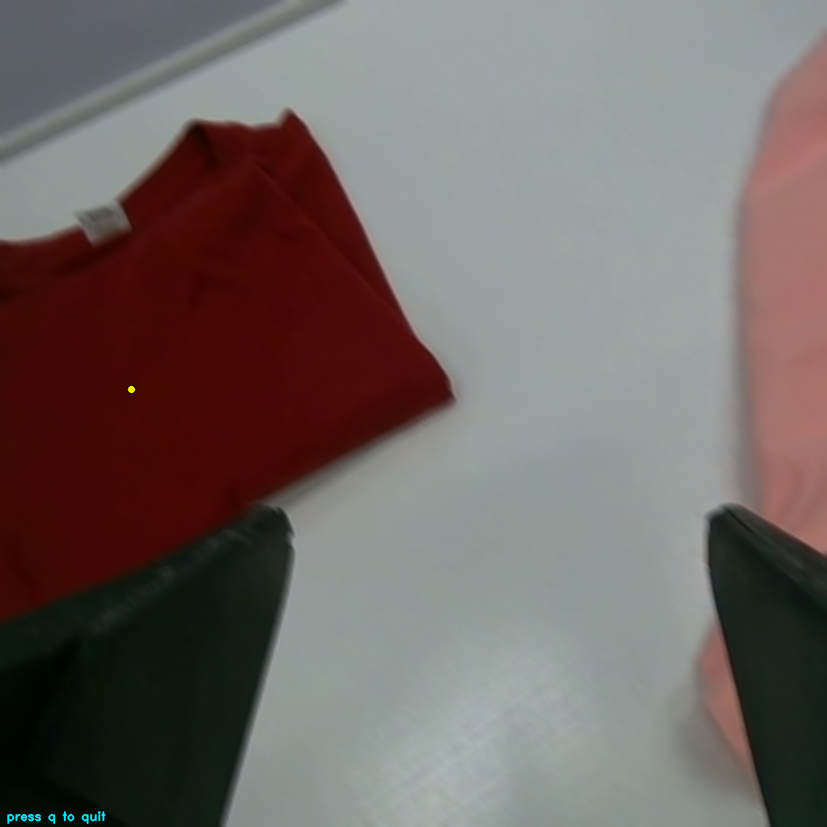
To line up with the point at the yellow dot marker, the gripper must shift left.
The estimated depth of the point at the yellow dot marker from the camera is 398 mm.
